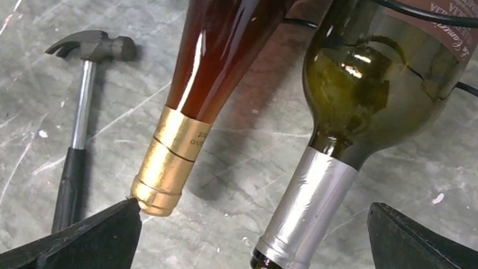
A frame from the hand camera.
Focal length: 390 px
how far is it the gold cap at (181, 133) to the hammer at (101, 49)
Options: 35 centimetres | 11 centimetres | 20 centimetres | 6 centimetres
11 centimetres
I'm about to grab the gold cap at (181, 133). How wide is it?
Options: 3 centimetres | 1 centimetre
3 centimetres
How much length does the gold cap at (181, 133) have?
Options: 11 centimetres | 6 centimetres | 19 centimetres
6 centimetres
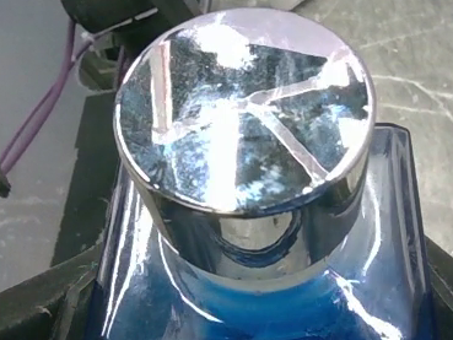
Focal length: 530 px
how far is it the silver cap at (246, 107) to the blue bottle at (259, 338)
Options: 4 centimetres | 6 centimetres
4 centimetres
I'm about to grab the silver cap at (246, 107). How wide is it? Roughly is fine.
4 centimetres
